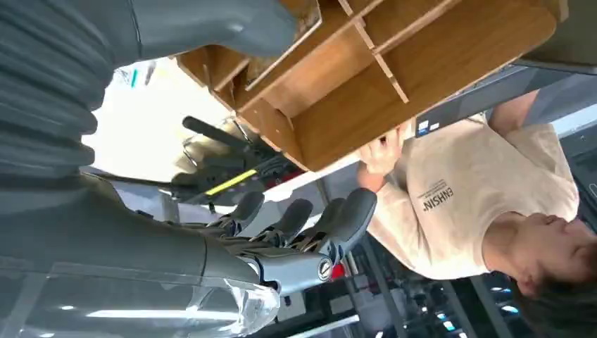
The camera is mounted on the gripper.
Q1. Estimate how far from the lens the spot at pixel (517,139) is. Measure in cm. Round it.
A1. 81cm

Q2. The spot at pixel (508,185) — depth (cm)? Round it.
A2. 74cm

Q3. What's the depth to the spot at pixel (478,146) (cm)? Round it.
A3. 79cm

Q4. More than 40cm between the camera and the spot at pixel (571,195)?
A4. yep

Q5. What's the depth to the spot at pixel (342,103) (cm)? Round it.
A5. 27cm

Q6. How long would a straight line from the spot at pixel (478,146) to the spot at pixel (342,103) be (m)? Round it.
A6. 0.68m

